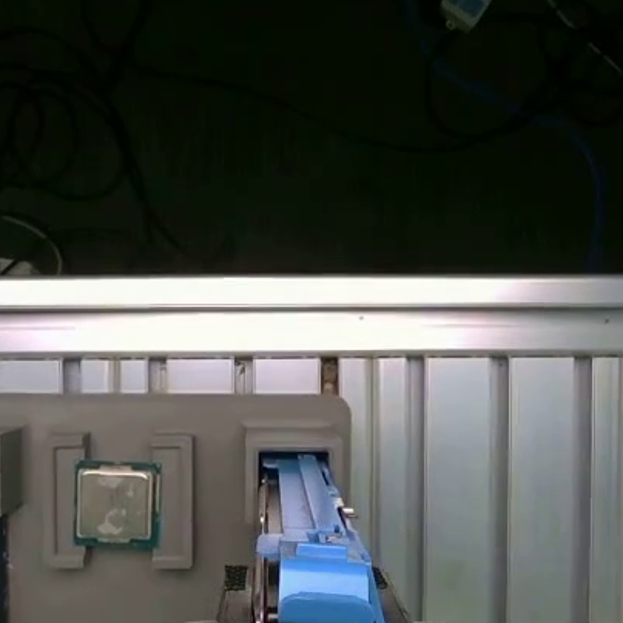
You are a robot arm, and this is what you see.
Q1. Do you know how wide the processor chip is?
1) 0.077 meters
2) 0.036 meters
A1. 2

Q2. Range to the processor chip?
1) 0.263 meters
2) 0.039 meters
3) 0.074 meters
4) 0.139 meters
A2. 1

